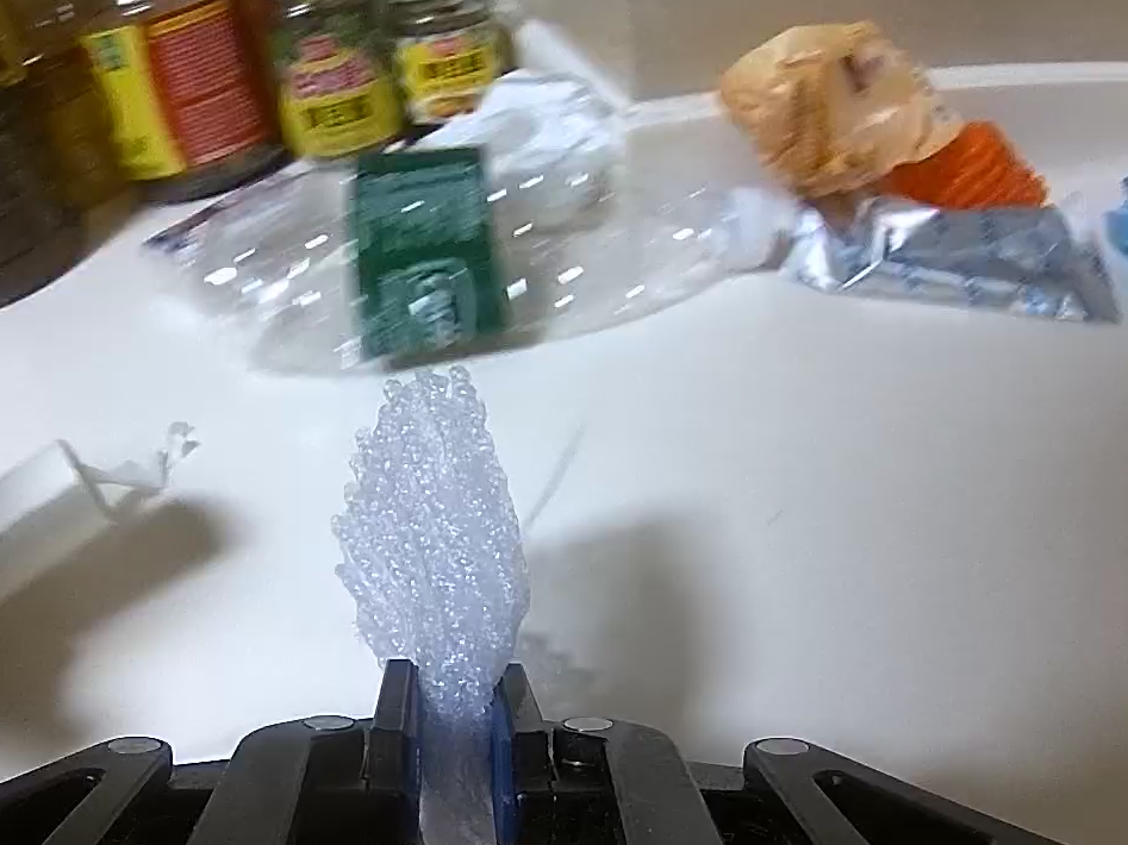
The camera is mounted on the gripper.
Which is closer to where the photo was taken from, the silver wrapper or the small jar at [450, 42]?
the silver wrapper
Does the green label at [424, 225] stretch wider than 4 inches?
no
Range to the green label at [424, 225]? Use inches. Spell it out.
thirteen inches
